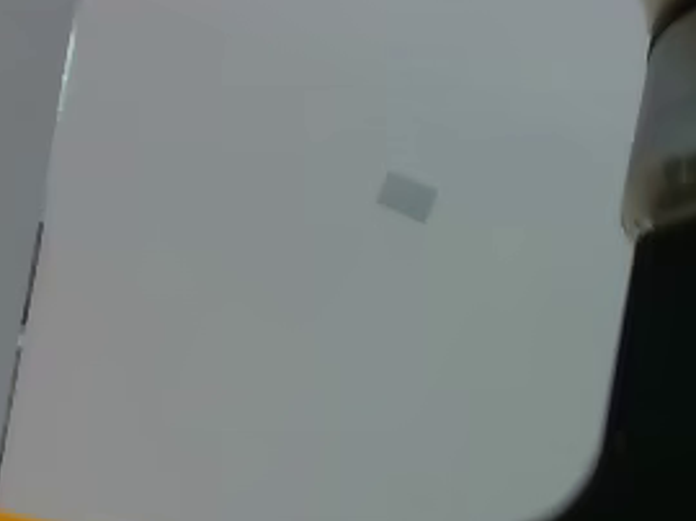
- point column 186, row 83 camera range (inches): 34.8
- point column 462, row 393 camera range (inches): 34.4
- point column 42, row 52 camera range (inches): 33.7
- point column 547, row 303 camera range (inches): 34.3
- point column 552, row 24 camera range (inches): 34.4
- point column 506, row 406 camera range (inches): 34.4
